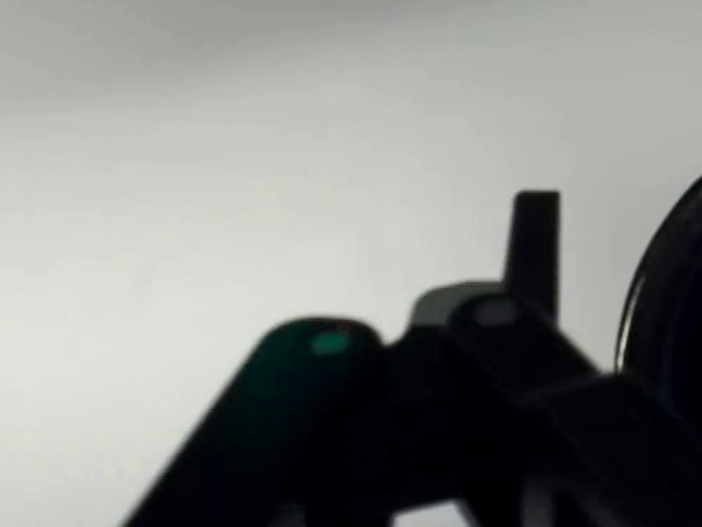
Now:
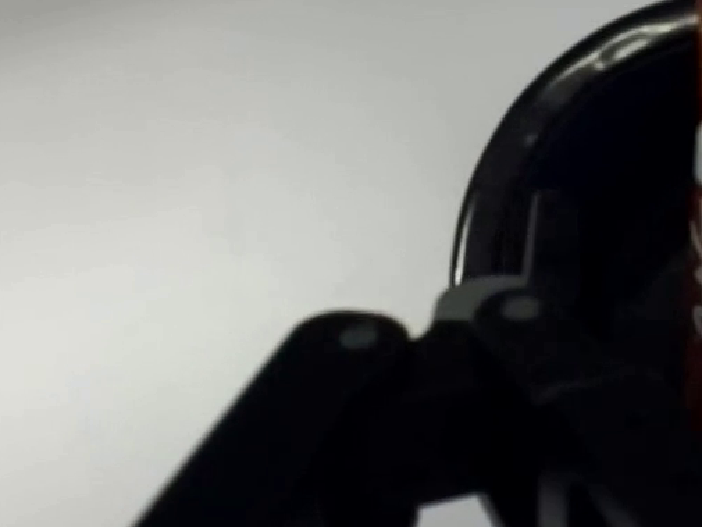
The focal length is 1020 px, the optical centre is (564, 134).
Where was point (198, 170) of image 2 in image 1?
[350, 209]
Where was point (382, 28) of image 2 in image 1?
[535, 91]
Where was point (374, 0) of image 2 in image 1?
[529, 63]
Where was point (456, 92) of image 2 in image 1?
[601, 159]
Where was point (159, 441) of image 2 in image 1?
hidden
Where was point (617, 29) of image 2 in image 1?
out of view
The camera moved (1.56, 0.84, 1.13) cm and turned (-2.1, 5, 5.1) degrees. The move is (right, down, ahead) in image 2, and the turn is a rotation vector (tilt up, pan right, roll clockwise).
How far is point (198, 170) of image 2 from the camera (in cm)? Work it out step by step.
Match in image 1: (350, 209)
Lens distortion: small
With the camera's turn undone = (350, 209) rotated by (2.1, -5, -5.1) degrees = (262, 196)
Disparity in x = 262 - 198 = 64 px
Pixels from centre = 262 - 564 = -302 px
Depth = (focal length × move right - pixels from centre × move ahead) / disparity = (1020 × 1.56 - (-302) × 1.13) / 64 = (1591.2 - (-341.26)) / 64 = 1932.46 / 64 = 30.2 cm
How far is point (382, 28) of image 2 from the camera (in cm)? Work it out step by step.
Match in image 1: (535, 91)
Lens distortion: small
With the camera's turn undone = (535, 91) rotated by (2.1, -5, -5.1) degrees = (440, 60)
Disparity in x = 440 - 382 = 58 px
Pixels from centre = 440 - 564 = -124 px
Depth = (focal length × move right - pixels from centre × move ahead) / disparity = (1020 × 1.56 - (-124) × 1.13) / 58 = (1591.2 - (-140.12)) / 58 = 1731.32 / 58 = 29.9 cm
